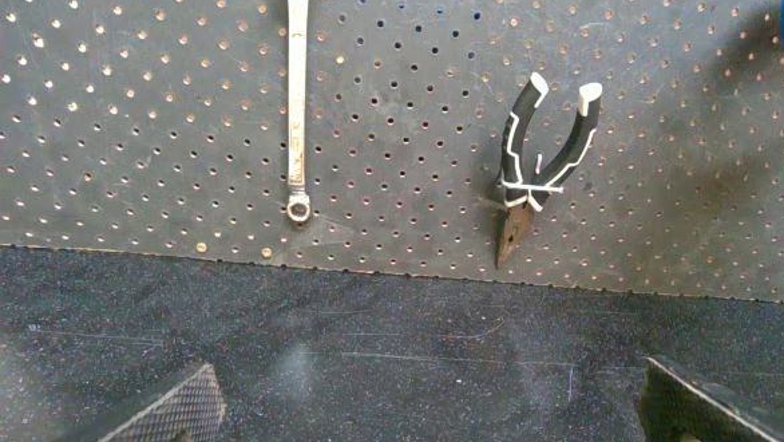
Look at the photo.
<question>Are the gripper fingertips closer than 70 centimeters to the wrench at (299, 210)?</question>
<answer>yes</answer>
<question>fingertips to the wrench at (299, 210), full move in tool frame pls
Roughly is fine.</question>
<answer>left: 11 centimeters; down: 7 centimeters; forward: 24 centimeters</answer>
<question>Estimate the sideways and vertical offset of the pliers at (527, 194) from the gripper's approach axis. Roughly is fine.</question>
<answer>right: 6 centimeters; down: 4 centimeters</answer>
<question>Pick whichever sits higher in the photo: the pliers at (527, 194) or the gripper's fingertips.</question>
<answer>the pliers at (527, 194)</answer>
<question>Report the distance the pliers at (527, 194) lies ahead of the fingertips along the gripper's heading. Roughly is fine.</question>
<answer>approximately 23 centimeters</answer>
